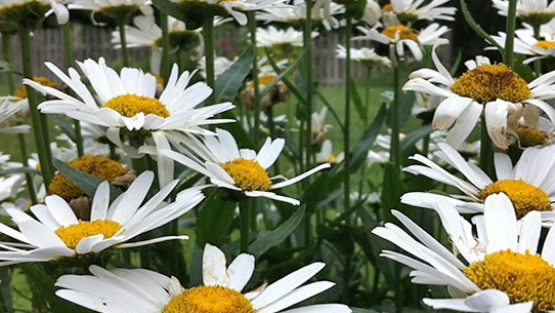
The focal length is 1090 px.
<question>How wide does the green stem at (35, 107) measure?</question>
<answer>0.4 cm.</answer>
